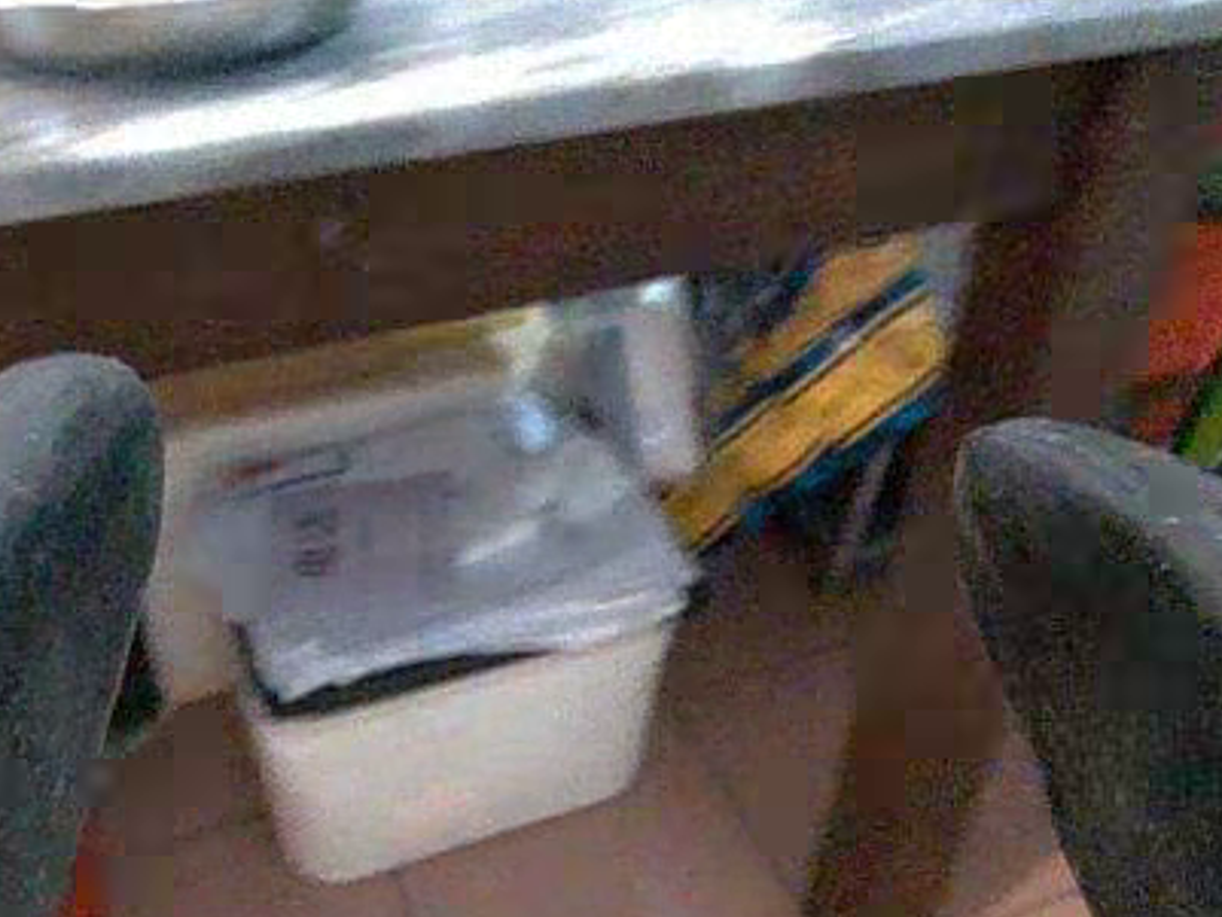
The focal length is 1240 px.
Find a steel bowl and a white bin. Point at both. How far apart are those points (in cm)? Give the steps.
Steel bowl: pixel (156, 4), depth ≈ 35.1 cm
White bin: pixel (409, 778), depth ≈ 91.3 cm
Offset in the image plane ≈ 41.0 cm
Depth offset = 91.3 − 35.1 = 56.2 cm
Straight-line distance = √(offset in the image plane² + depth offset²) = √(41.0² + 56.2²) = 69.6 cm
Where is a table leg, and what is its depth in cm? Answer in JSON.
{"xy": [1058, 284], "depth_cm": 54.5}
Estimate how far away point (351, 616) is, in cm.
83.0
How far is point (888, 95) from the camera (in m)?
0.447
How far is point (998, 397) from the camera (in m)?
0.594
